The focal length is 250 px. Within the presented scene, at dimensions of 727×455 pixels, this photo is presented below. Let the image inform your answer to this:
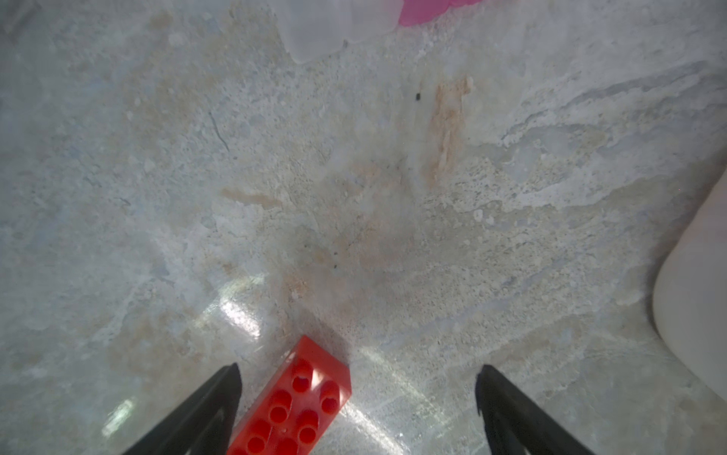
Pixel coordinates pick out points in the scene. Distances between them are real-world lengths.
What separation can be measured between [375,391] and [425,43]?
175mm

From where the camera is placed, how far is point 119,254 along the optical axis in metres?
0.124

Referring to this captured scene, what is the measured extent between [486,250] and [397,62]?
105 millimetres

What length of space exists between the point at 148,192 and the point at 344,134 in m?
0.099

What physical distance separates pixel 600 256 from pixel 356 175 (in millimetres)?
149

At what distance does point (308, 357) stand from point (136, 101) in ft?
0.457

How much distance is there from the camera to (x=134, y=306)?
0.412ft

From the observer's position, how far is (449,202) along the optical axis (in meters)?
0.138

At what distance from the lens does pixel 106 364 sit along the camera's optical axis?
0.126m

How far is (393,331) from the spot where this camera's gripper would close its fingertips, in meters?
0.049

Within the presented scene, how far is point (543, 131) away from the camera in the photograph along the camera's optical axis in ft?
0.464

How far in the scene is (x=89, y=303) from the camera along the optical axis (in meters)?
0.124

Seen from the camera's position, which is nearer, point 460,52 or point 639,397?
point 460,52

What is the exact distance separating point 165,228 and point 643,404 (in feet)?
0.957

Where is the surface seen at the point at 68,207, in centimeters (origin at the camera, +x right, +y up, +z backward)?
(-13.7, 1.2, -12.0)

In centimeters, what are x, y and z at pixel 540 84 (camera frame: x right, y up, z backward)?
(10.1, 7.6, -14.0)

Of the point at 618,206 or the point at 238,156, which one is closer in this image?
the point at 238,156

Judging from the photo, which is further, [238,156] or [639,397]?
[639,397]

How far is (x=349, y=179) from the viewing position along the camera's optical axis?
13.2 cm

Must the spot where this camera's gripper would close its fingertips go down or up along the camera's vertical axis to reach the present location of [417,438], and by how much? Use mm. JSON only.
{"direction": "down", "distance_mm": 57}

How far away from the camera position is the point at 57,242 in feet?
0.396

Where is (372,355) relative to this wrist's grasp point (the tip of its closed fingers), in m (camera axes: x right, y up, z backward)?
(0.009, -0.011, -0.045)

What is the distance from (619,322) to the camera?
15.2 centimetres

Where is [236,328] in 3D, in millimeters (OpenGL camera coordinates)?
(-62, -46, -131)

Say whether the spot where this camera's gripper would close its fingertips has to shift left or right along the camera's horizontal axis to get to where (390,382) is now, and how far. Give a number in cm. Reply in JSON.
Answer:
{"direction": "right", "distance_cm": 1.9}
